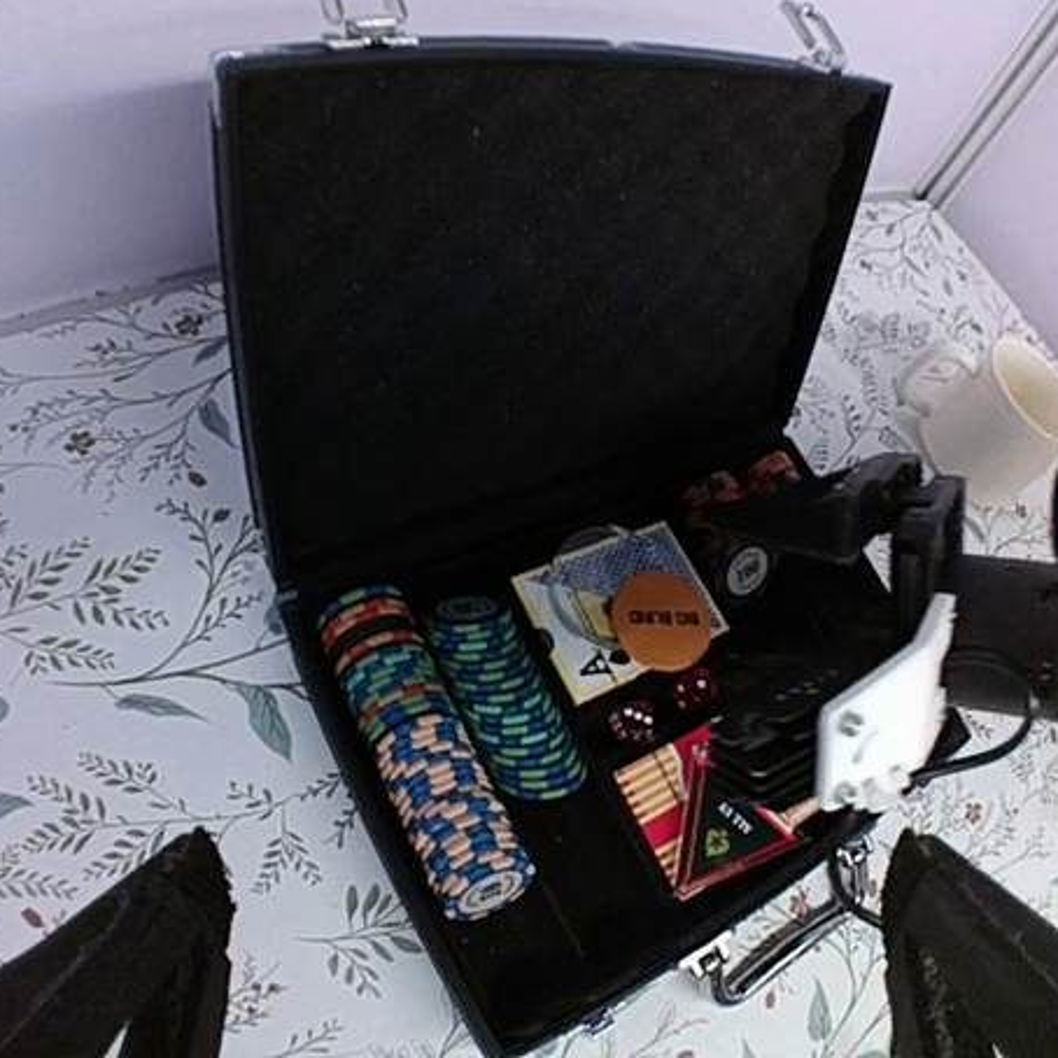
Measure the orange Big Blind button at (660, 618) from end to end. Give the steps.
Physical size ≈ 4.5 cm
Edges: (660, 572), (660, 669)
Size in the image = 669 − 572 = 97 px
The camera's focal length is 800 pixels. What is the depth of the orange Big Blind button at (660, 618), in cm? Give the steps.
Distance from the camera = focal length × physical size ÷ size in the image = 800 × 4.5 ÷ 97 = 37.1 cm
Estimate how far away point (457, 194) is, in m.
0.252
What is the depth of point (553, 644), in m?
0.346
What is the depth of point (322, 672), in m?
0.305
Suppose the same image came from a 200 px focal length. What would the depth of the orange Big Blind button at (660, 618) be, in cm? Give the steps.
Distance from the camera = focal length × physical size ÷ size in the image = 200 × 4.5 ÷ 97 = 9.3 cm
